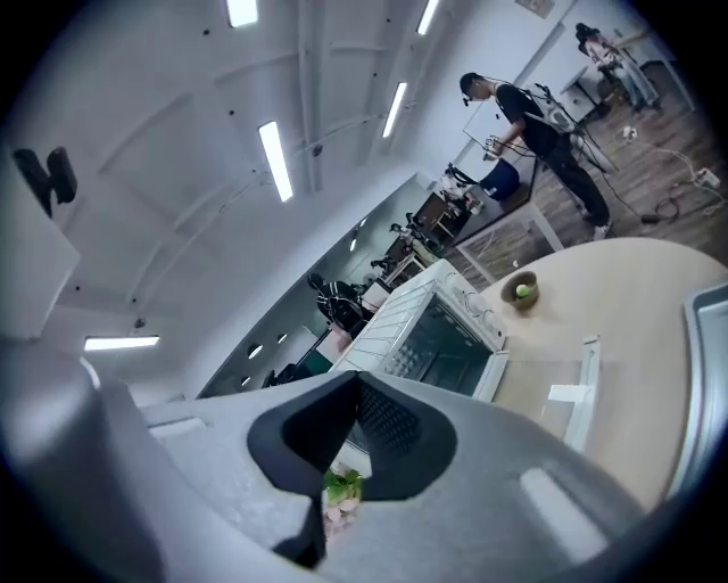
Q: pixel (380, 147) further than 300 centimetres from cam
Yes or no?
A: Yes
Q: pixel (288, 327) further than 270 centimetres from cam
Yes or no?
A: Yes
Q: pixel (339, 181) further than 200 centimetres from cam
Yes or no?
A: Yes
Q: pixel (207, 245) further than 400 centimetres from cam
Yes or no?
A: No
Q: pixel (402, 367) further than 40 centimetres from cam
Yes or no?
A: Yes
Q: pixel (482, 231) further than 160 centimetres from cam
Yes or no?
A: No
